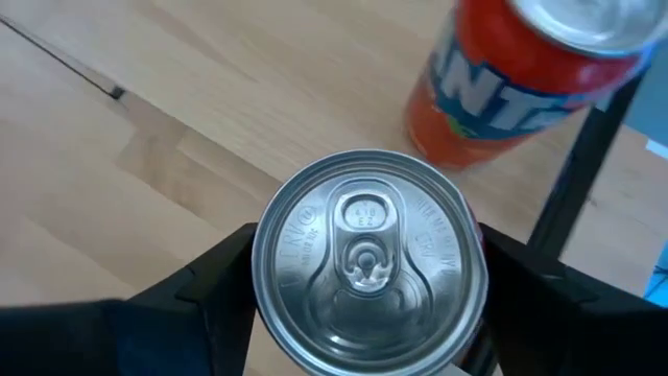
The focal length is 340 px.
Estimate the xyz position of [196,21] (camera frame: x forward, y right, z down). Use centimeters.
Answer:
(23.5, -9.6, -11.7)

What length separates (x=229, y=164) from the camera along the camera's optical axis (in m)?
0.366

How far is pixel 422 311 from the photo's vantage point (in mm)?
74

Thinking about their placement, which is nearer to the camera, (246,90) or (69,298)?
(246,90)

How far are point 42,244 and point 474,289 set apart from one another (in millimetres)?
434

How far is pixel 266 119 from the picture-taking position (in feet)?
0.727

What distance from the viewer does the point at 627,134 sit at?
0.371m

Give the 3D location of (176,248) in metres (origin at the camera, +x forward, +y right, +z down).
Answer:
(0.349, -0.162, 0.061)

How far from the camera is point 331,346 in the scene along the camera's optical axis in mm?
74

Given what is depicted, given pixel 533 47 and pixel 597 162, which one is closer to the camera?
pixel 533 47

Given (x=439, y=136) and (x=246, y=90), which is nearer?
(x=439, y=136)

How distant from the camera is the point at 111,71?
228 millimetres

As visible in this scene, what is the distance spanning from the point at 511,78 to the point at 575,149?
14.9cm

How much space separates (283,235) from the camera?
80mm

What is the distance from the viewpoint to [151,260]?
0.347 metres

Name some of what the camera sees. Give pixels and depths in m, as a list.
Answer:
- red can (372,251): 0.077 m

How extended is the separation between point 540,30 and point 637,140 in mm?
387

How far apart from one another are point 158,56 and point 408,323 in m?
0.239
